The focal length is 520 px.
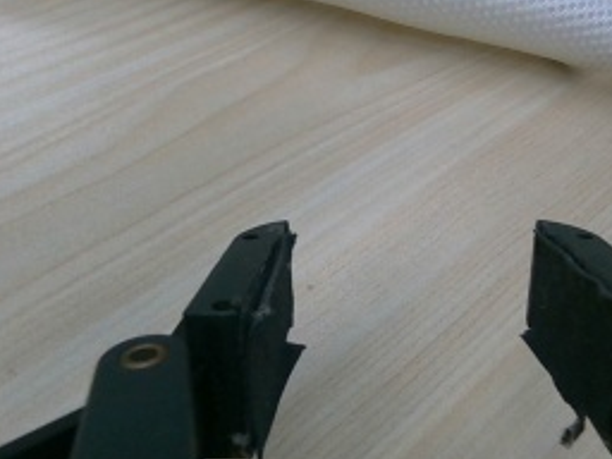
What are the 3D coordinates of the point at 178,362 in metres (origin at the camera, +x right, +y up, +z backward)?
(-0.016, -0.017, -0.068)

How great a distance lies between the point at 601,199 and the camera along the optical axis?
174 millimetres

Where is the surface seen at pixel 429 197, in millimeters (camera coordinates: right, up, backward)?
(42, 11, -171)

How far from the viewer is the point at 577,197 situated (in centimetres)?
17.4

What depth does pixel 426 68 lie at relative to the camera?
0.684 feet

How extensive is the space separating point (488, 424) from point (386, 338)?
0.035 metres

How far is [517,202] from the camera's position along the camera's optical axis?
0.173 metres

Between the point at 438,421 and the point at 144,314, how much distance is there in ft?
0.278

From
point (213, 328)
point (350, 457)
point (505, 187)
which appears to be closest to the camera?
point (213, 328)

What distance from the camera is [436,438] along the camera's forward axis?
13.1cm

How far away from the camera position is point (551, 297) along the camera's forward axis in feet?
0.274

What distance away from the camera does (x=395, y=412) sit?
0.134 meters

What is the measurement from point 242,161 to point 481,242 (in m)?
0.084

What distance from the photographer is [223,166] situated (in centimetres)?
17.7

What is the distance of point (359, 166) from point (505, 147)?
0.191ft

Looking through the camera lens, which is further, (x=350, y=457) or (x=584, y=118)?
(x=584, y=118)

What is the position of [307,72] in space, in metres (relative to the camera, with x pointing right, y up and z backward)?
(0.001, 0.061, -0.202)

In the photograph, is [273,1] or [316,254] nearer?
[316,254]

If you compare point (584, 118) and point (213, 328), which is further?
point (584, 118)

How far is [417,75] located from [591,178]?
79 millimetres

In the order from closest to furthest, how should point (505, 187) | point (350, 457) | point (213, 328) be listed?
1. point (213, 328)
2. point (350, 457)
3. point (505, 187)

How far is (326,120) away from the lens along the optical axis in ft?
0.623

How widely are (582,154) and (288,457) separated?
0.151m
